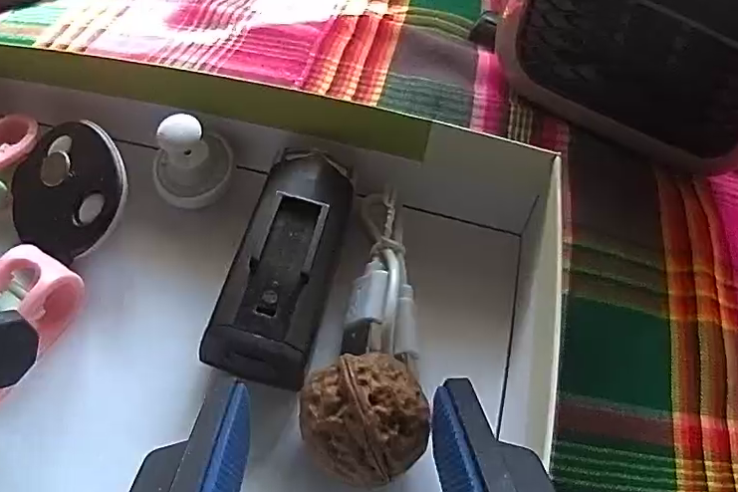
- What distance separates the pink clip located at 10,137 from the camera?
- 18.6 cm
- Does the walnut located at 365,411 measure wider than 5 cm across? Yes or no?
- no
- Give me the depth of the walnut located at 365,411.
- 12.4 cm
